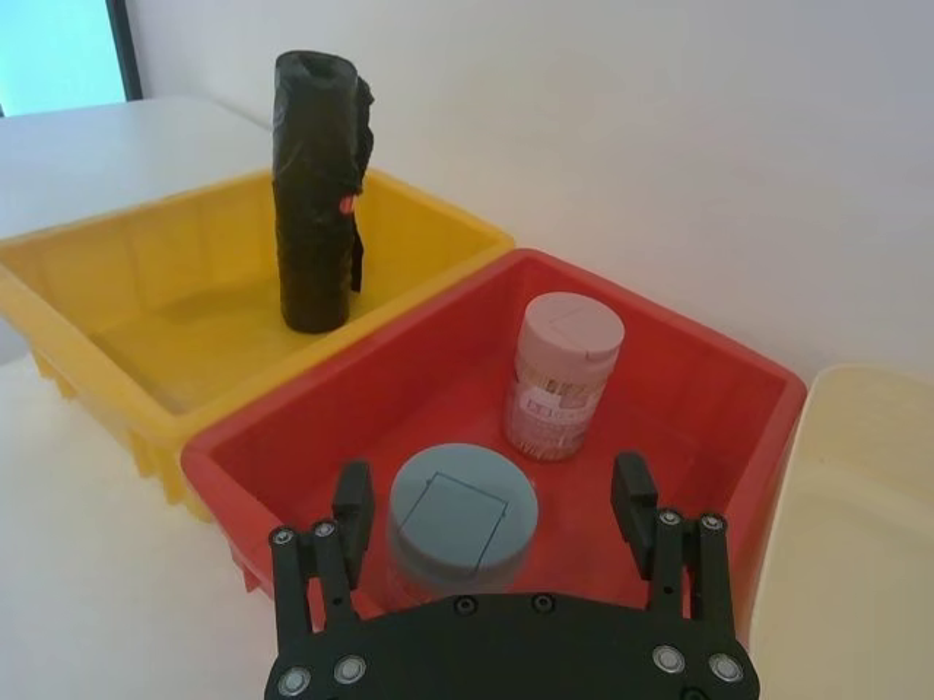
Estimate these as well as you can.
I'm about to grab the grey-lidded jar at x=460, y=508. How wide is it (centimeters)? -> That'd be about 5 cm.
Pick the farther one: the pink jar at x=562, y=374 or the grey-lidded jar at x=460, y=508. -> That would be the pink jar.
